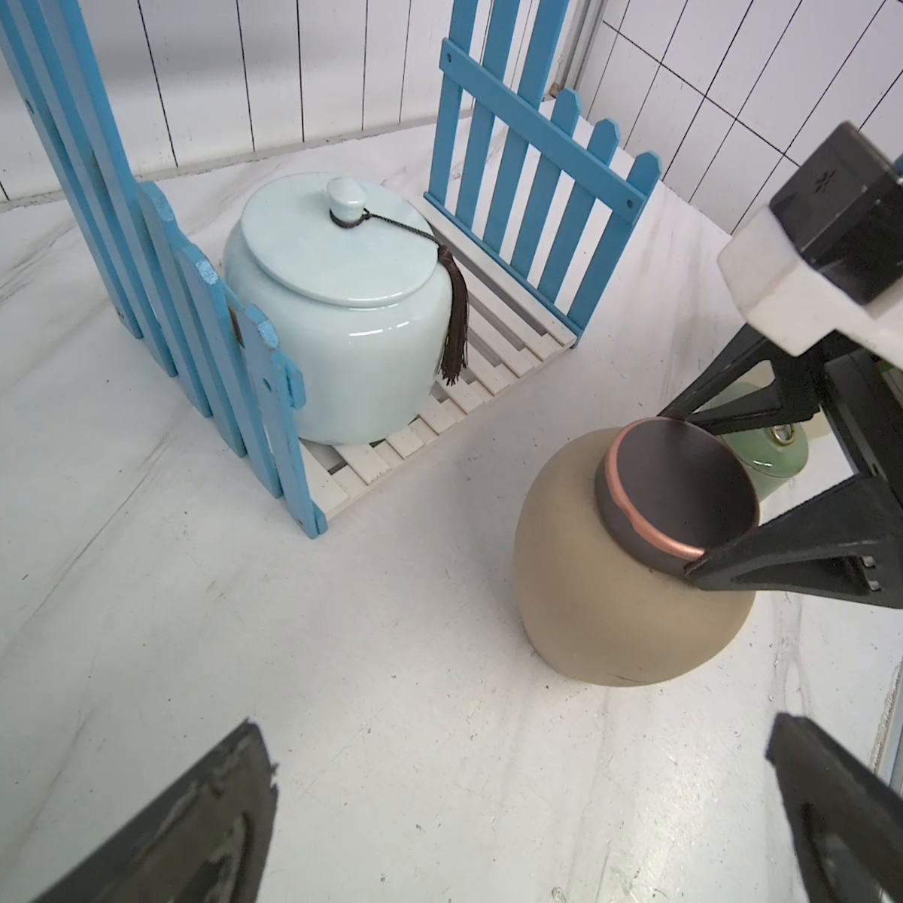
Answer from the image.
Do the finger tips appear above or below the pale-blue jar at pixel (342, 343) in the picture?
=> In the picture, the finger tips are below the pale-blue jar at pixel (342, 343).
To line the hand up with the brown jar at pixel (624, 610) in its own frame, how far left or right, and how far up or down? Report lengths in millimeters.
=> Move 48 mm right and 63 mm down.
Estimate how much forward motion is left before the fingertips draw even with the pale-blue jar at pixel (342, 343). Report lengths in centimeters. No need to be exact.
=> 19 cm along the approach axis.
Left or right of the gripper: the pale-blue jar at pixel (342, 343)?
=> Pretty sure it's left.
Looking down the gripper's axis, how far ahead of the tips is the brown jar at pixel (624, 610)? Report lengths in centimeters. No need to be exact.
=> 10 cm in the pointing direction.
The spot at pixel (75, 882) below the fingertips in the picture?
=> Yes.
